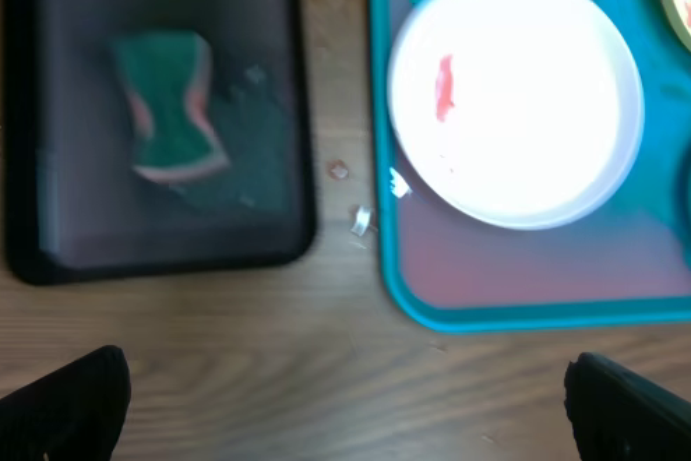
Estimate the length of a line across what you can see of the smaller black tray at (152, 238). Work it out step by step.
Actual size ~ 20.5 cm
Opposite edges: (2, 121), (309, 120)
Size in pixels = sqrt((309 - 2)**2 + (121 - 120)**2) = 307 px
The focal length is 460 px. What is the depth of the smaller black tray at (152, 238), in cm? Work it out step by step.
Depth = focal length * actual size / size in pixels = 460 * 20.5 / 307 = 30.7 cm
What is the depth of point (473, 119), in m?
0.335
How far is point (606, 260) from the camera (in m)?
0.338
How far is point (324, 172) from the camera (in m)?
0.322
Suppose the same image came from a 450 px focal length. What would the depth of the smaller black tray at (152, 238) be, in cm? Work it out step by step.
Depth = focal length * actual size / size in pixels = 450 * 20.5 / 307 = 30.0 cm
